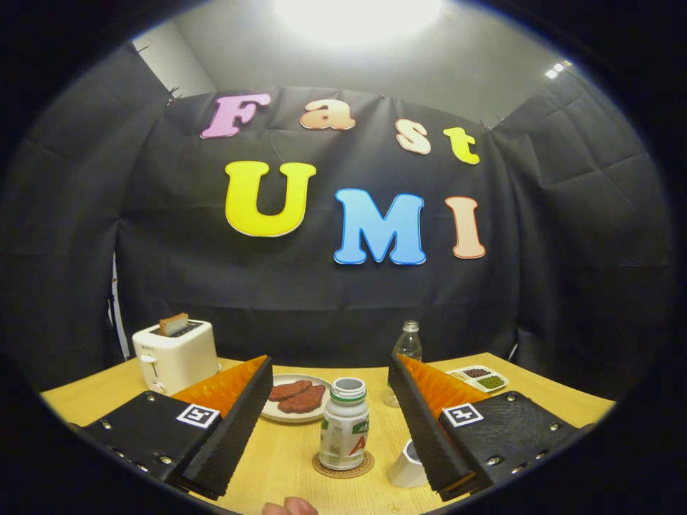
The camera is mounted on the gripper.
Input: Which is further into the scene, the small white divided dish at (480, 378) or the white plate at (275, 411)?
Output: the small white divided dish
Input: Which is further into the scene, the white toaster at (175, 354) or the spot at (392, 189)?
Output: the spot at (392, 189)
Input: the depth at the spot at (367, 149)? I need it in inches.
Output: 33.2 in
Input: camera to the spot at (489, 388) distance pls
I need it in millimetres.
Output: 382 mm
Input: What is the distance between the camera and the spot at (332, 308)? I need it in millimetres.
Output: 737 mm
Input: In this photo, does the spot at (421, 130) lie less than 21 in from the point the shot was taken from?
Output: no
